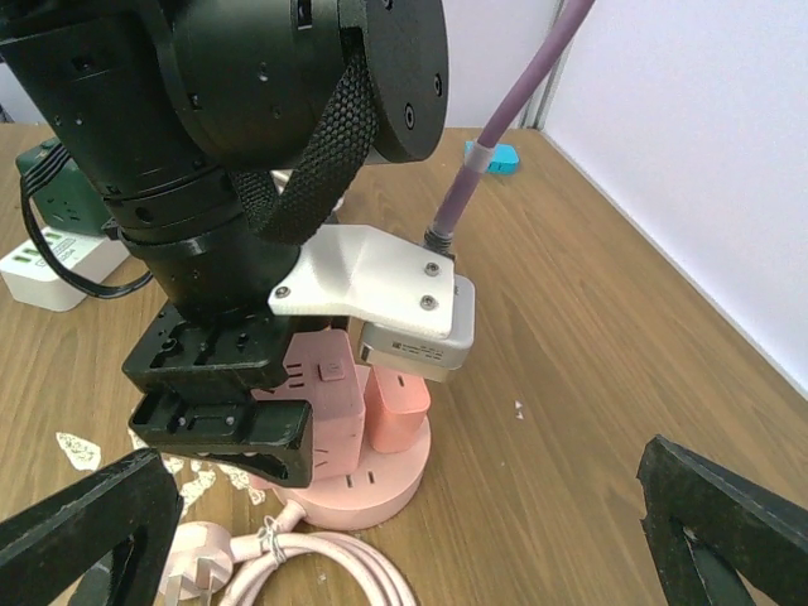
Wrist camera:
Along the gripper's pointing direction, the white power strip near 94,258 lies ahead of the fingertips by 28.4 cm.
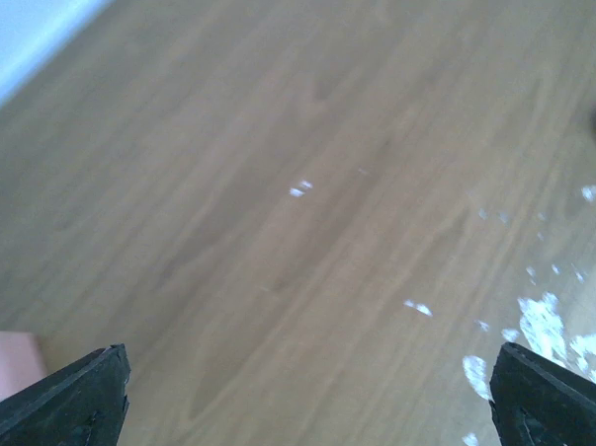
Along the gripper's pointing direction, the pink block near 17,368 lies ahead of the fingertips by 10.4 cm.
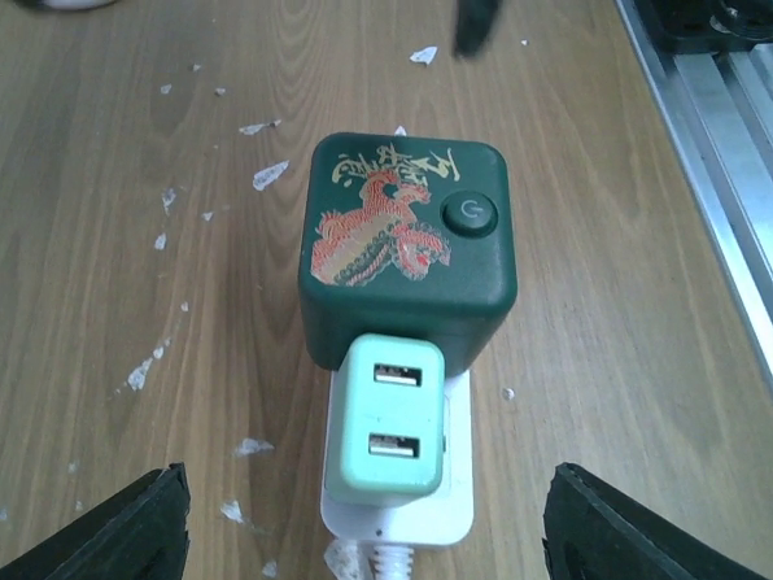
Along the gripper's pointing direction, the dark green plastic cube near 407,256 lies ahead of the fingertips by 5.2 cm.
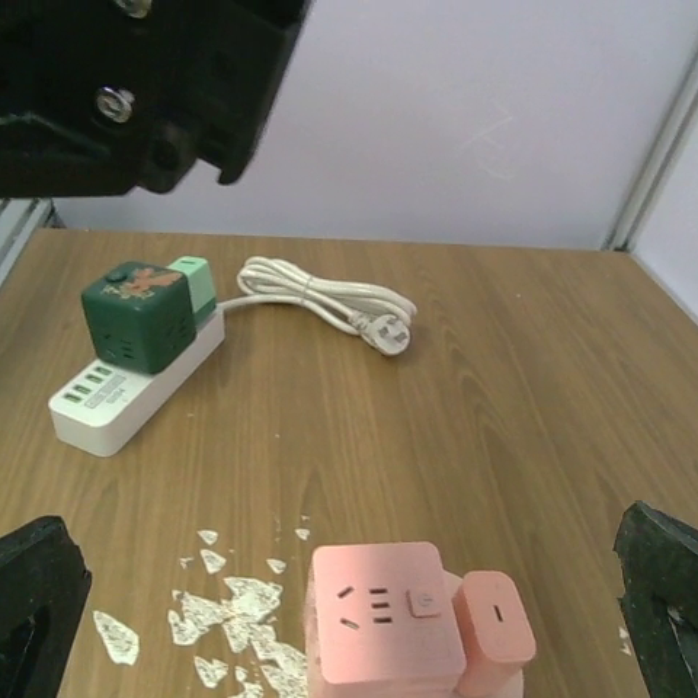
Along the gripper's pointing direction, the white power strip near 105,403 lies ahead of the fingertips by 25.7 cm.
